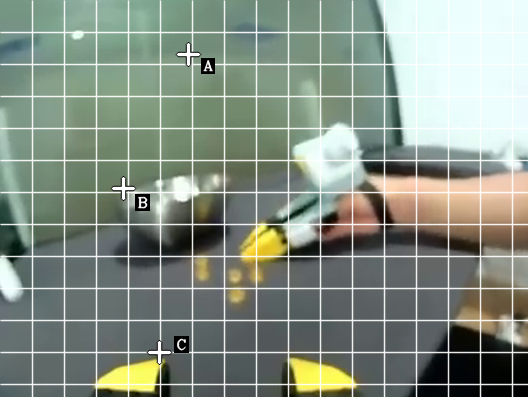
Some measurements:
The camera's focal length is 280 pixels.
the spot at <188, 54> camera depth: 29 in
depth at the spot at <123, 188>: 27 in
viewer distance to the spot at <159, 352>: 8 in
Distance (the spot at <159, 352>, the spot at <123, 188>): 23 in
